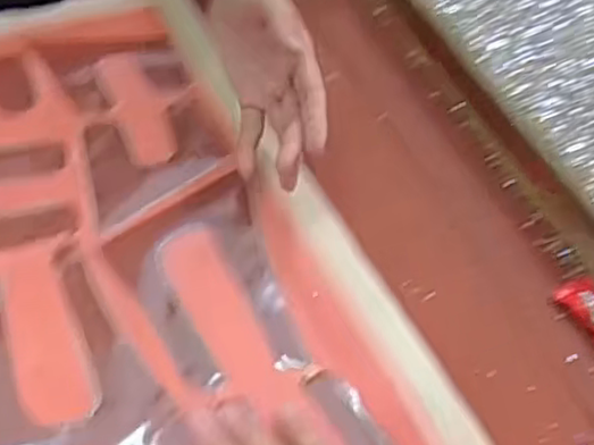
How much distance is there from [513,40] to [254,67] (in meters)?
0.241

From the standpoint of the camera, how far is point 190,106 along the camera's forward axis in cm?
58.1

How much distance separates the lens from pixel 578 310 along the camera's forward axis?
48.1 centimetres

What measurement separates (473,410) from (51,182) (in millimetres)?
310

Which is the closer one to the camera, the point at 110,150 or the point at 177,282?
the point at 177,282

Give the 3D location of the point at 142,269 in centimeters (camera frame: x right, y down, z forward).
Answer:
(-9.5, 2.9, 49.4)

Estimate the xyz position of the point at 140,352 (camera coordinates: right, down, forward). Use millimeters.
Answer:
(-89, 74, 456)

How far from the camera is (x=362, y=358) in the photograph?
1.504 feet

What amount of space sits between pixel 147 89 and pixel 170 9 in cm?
9.3

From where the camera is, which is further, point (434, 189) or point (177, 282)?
point (434, 189)

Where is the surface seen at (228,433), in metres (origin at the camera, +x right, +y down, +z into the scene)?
(-0.036, 0.111, 0.422)

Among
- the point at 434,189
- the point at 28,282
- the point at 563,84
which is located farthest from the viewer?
the point at 563,84

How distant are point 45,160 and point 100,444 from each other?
21.6 centimetres

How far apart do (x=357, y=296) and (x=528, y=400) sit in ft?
0.385

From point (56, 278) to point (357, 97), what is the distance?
26.1cm

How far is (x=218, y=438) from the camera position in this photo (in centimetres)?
42.0

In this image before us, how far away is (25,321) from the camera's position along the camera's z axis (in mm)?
469

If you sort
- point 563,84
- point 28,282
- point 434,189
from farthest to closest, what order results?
point 563,84
point 434,189
point 28,282

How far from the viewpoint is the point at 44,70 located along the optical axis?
60.2 cm

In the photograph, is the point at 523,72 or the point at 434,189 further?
the point at 523,72

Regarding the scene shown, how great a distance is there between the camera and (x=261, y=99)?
541mm

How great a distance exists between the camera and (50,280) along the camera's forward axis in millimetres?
485

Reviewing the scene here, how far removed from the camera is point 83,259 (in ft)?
1.624
